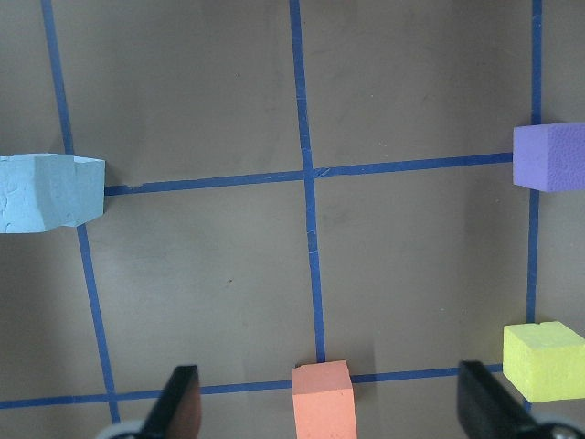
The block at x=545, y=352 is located 35.7 centimeters from the end effector's fingertips.
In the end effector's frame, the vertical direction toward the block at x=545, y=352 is down.
